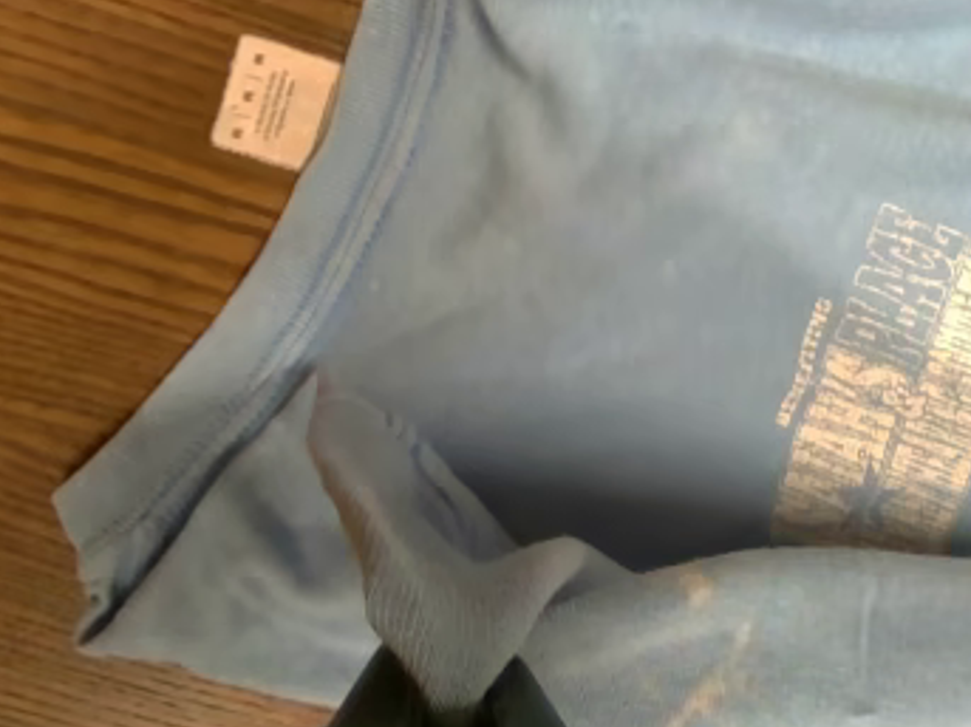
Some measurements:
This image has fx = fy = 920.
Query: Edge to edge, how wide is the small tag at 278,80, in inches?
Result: 0.9 in, roughly.
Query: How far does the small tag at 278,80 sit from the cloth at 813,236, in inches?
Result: It's about 5.2 in.
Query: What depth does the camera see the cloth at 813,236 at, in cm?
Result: I'd estimate 22.4 cm.
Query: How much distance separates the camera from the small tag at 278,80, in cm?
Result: Around 21.2 cm.
